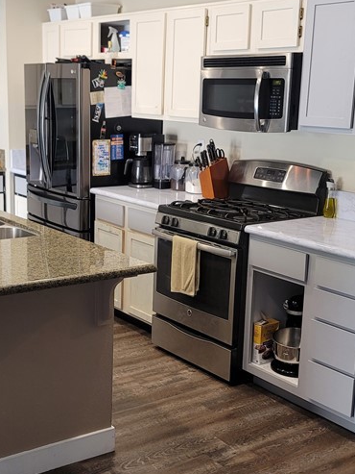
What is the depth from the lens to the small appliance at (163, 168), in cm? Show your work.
Edges: (165, 142), (162, 189)
Physical size across the view ≈ 34.4 cm
Apparent size = √((165 - 162)² + (189 - 142)²) = 47 px
Focal length ≈ 710 px
Distance from the camera = focal length · physical size / apparent size = 710 · 34.4 / 47 = 519.7 cm
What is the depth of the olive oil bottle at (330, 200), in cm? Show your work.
Edges: (332, 178), (329, 218)
Physical size across the view ≈ 22.9 cm
Apparent size = √((332 - 329)² + (218 - 178)²) = 40 px
Distance from the camera = focal length · physical size / apparent size = 710 · 22.9 / 40 = 406.5 cm
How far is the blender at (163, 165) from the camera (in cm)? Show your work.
Edges: (165, 142), (161, 189)
Physical size across the view ≈ 34.4 cm
Apparent size = √((165 - 161)² + (189 - 142)²) = 47 px
Distance from the camera = focal length · physical size / apparent size = 710 · 34.4 / 47 = 519.7 cm
